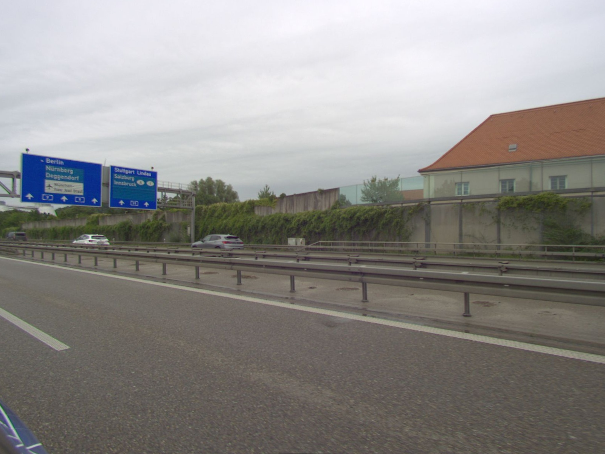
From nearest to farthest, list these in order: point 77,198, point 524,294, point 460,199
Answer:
point 524,294 → point 460,199 → point 77,198

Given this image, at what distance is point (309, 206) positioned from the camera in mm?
40290

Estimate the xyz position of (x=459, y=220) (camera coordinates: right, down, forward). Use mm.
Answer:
(11208, -496, 26897)

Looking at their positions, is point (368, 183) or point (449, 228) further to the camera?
point (368, 183)

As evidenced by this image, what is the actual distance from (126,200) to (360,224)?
3621cm

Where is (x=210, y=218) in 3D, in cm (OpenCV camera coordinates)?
(-1475, -137, 6017)

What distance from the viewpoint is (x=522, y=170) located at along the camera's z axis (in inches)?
1107

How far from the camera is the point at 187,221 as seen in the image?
66.7 m

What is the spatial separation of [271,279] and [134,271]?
6.07 meters

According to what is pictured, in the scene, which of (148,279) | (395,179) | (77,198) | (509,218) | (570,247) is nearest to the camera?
(148,279)

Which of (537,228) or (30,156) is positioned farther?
(30,156)

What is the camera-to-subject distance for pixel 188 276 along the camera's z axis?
1243 centimetres

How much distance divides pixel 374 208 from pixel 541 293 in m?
27.2

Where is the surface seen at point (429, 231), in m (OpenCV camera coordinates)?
(9.61, 0.31, 28.52)

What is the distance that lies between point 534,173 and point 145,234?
6537 centimetres

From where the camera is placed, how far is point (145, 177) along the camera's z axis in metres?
55.3

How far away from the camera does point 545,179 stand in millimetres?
27265

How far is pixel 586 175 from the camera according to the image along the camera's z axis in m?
25.9

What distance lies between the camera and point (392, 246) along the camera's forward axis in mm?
30970

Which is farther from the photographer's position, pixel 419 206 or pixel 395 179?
pixel 395 179

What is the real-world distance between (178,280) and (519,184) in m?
26.4

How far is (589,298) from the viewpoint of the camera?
16.1ft

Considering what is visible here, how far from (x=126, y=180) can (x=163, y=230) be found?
17769 millimetres
